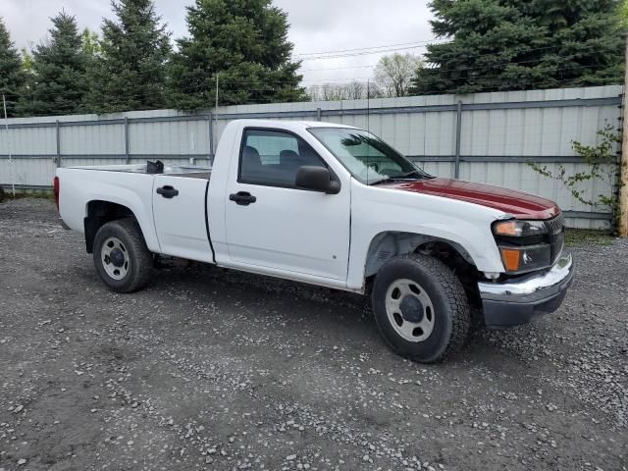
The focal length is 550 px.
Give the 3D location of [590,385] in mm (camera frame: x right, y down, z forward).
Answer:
(1965, 1065, 3895)

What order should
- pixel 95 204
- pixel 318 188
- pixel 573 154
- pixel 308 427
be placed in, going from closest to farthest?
pixel 308 427
pixel 318 188
pixel 95 204
pixel 573 154

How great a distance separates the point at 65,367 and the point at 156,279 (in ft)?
8.70

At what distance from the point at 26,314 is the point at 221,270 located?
8.17 ft

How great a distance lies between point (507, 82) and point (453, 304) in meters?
9.49

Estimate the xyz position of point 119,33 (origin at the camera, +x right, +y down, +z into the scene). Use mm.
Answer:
(-7734, -8006, 21734)

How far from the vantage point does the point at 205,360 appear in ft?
14.1

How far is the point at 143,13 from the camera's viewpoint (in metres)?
22.3

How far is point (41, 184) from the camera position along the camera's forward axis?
17.3 metres

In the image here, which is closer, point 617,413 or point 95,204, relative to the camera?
point 617,413

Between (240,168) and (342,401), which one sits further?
(240,168)

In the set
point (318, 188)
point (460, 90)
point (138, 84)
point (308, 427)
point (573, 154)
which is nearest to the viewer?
point (308, 427)

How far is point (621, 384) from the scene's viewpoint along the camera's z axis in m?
3.89

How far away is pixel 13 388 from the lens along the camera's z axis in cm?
382

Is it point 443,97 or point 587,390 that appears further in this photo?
point 443,97

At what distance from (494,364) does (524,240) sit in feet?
3.39

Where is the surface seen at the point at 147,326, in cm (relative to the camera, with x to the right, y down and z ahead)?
(-155, 84, 509)

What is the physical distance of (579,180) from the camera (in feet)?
31.3

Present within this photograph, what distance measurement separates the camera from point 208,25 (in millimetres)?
16922

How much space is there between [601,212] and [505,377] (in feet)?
22.2

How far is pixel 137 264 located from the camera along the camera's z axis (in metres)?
5.87

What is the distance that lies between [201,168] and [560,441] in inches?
206

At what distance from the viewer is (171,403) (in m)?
3.61
